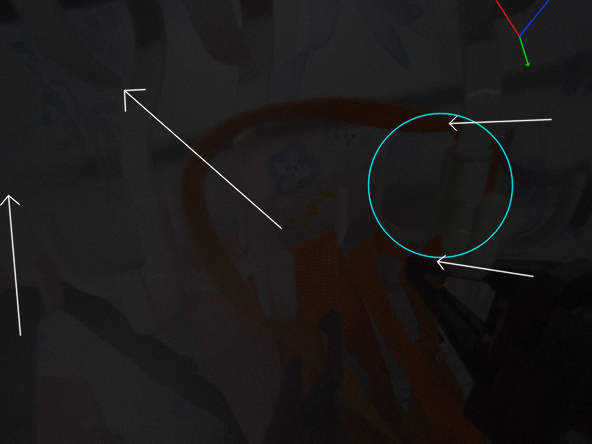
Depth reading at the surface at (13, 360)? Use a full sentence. From the lens, the surface at (13, 360) is about 10.4 centimeters away.
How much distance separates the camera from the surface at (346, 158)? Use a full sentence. From where the picture was taken, the surface at (346, 158) is about 29.6 centimeters away.
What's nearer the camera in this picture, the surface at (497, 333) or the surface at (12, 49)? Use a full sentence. Between the surface at (497, 333) and the surface at (12, 49), the one closer to the camera is the surface at (497, 333).
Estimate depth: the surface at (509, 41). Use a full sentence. Relative to the camera, the surface at (509, 41) sits at a depth of 26.2 centimeters.
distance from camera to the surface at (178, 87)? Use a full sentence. From the viewpoint of this photo, the surface at (178, 87) is 25.6 centimeters away.
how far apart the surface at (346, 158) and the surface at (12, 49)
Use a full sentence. The distance of the surface at (346, 158) from the surface at (12, 49) is about 32.6 centimeters.
